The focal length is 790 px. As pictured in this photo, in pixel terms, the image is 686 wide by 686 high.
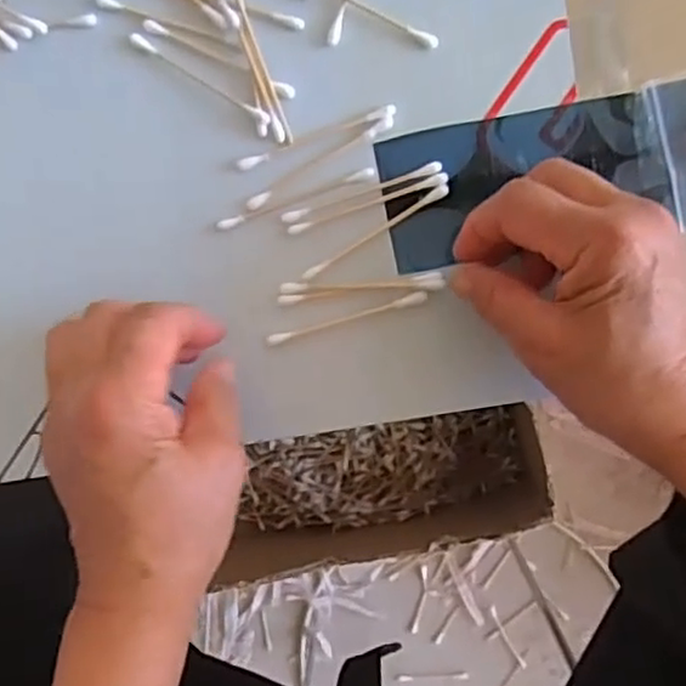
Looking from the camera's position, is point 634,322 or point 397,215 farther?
point 397,215

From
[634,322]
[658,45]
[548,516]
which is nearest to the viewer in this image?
[634,322]

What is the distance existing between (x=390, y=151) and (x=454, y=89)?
0.126ft

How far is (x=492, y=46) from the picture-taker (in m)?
0.349

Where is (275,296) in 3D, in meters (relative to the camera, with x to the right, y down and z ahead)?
(-0.031, -0.020, 0.354)

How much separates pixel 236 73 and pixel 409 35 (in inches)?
3.05

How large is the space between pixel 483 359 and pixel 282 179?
121 mm

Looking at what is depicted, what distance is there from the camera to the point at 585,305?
0.277 metres

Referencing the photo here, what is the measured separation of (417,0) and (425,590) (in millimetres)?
613

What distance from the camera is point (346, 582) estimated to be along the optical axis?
812mm

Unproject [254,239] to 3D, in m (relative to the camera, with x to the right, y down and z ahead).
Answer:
(-0.040, -0.046, 0.352)

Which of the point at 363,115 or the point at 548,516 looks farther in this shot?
the point at 548,516

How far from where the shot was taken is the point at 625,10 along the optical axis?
345 millimetres

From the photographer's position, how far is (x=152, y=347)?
290 millimetres

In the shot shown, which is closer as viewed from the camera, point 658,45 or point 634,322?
point 634,322

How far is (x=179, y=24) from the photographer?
350mm

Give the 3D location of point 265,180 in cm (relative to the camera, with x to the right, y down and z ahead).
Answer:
(-3.5, -7.2, 35.2)

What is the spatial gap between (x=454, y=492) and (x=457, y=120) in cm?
48.5

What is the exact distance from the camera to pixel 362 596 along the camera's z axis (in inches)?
31.92

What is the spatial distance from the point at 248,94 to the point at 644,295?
188 millimetres

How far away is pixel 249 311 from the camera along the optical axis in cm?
35.4

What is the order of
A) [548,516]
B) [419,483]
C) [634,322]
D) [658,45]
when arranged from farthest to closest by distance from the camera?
[419,483]
[548,516]
[658,45]
[634,322]

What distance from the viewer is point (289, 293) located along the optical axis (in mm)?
354
